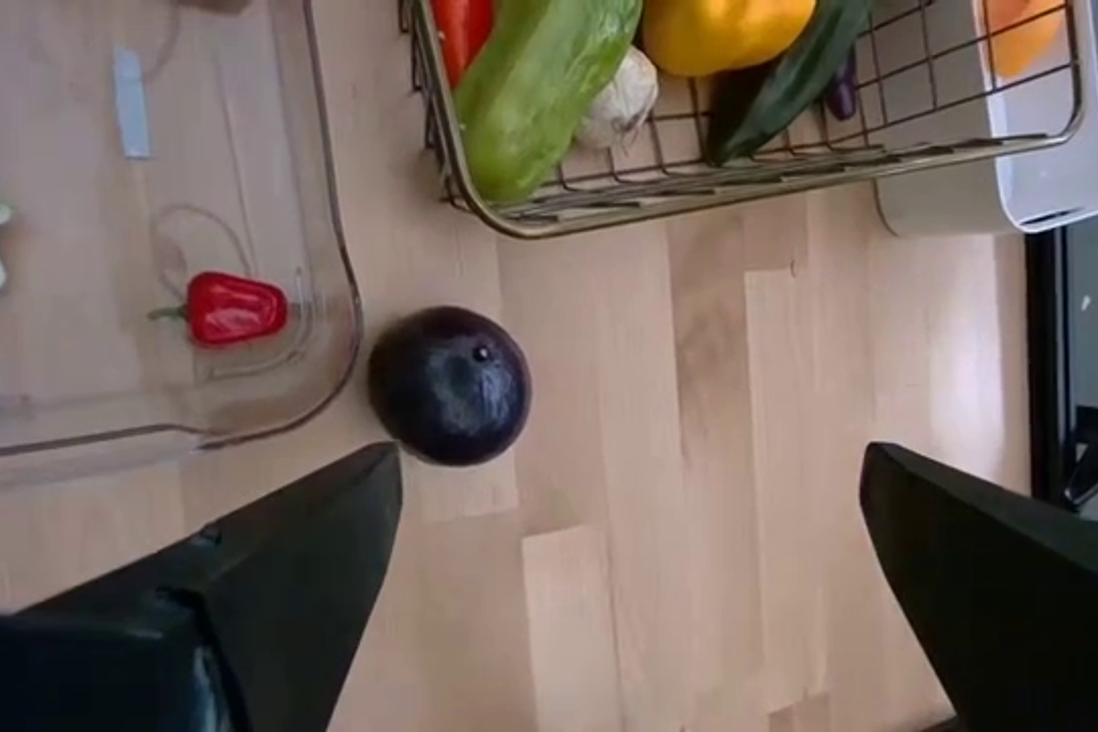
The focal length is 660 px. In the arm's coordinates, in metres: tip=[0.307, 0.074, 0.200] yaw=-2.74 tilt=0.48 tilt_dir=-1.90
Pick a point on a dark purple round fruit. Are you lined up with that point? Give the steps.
Dark purple round fruit: at (446, 367)
Where the gripper would land: (471, 412)
Offset right in the image ≈ -0.010 m
Offset up in the image ≈ 0.018 m
Image right, in the arm's axes = (cos(yaw), sin(yaw)) = (cos(-2.74), sin(-2.74)) = (-0.920, -0.391)
Image up, in the arm's axes = (-sin(yaw), cos(yaw)) = (0.391, -0.920)
Move = offset right · image right + offset up · image up = -0.010 · (-0.920, -0.391) + 0.018 · (0.391, -0.920) = (0.016, -0.013) m
Target = tip + move = (0.307, 0.074) + (0.016, -0.013) = (0.323, 0.061) m
Distance to move = √(0.016² + (-0.013)²) = 0.021 m
Lined up (within 0.02 m)? 0.021 ≥ 0.02, so no
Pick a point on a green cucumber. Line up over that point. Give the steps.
Green cucumber: at (545, 64)
Where the gripper would land: (471, 412)
Offset right in the image ≈ 0.021 m
Offset up in the image ≈ 0.130 m
Image right, in the arm's axes = (cos(yaw), sin(yaw)) = (cos(-2.74), sin(-2.74)) = (-0.920, -0.391)
Image up, in the arm's axes = (-sin(yaw), cos(yaw)) = (0.391, -0.920)
Move = offset right · image right + offset up · image up = 0.021 · (-0.920, -0.391) + 0.130 · (0.391, -0.920) = (0.032, -0.128) m
Target = tip + move = (0.307, 0.074) + (0.032, -0.128) = (0.339, -0.054) m
Distance to move = √(0.032² + (-0.128)²) = 0.132 m
Lined up already (within 0.02 m)? 0.132 ≥ 0.02, so no
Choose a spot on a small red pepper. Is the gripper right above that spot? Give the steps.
Small red pepper: at (234, 312)
Where the gripper would land: (471, 412)
Offset right in the image ≈ -0.087 m
Offset up in the image ≈ 0.038 m
Image right, in the arm's axes = (cos(yaw), sin(yaw)) = (cos(-2.74), sin(-2.74)) = (-0.920, -0.391)
Image up, in the arm's axes = (-sin(yaw), cos(yaw)) = (0.391, -0.920)
Move = offset right · image right + offset up · image up = -0.087 · (-0.920, -0.391) + 0.038 · (0.391, -0.920) = (0.095, -0.001) m
Target = tip + move = (0.307, 0.074) + (0.095, -0.001) = (0.402, 0.073) m
Distance to move = √(0.095² + (-0.001)²) = 0.095 m
Lined up (within 0.02 m)? 0.095 ≥ 0.02, so no
